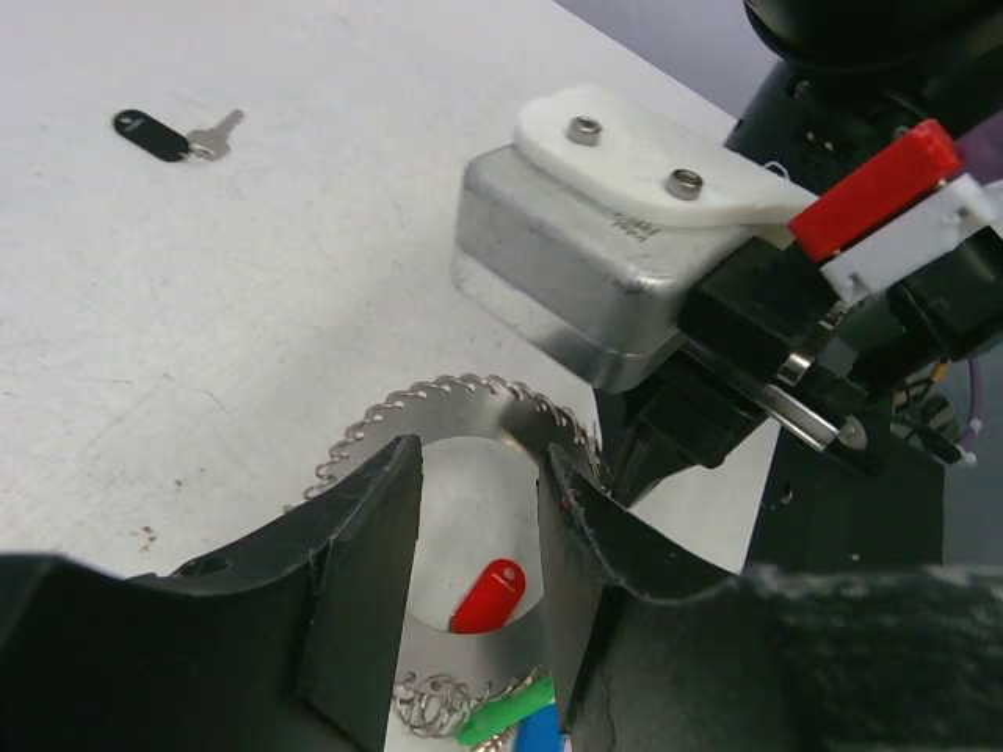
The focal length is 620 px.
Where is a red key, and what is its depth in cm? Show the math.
Pixel: (489, 603)
Edge pixels: (469, 634), (515, 565)
Apparent size = sqrt((515 - 469)**2 + (634 - 565)**2) = 83 px
True size ~ 3.8 cm
Distance from the camera = focal length * true size / apparent size = 620 * 3.8 / 83 = 28.4 cm
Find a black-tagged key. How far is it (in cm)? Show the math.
Pixel: (133, 124)
Edge pixels: (116, 114), (184, 155)
Apparent size = sqrt((184 - 116)**2 + (155 - 114)**2) = 79 px
True size ~ 5.0 cm
Distance from the camera = focal length * true size / apparent size = 620 * 5.0 / 79 = 39.2 cm
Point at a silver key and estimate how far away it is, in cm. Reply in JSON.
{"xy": [207, 141], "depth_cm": 38.9}
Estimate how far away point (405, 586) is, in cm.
12.7
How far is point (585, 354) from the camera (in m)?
0.094
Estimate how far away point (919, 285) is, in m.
0.394
